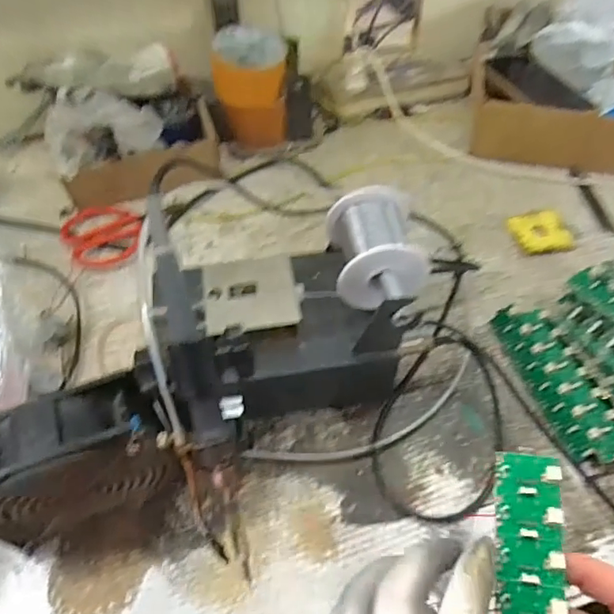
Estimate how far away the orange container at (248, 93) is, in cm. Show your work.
Endpoints: (249, 26), (247, 146)
True span ≈ 13.9 cm
Apparent span = √((249 - 247)² + (146 - 26)²) = 120 px
Focal length ≈ 530 px
Distance from the camera = focal length × true span / apparent span = 530 × 13.9 / 120 = 61.4 cm
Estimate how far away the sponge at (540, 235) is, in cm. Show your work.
Endpoints: (511, 237), (570, 230)
True span ≈ 6.1 cm
Apparent span = √((570 - 511)² + (237 - 230)²) = 59 px
Distance from the camera = focal length × true span / apparent span = 530 × 6.1 / 59 = 54.8 cm
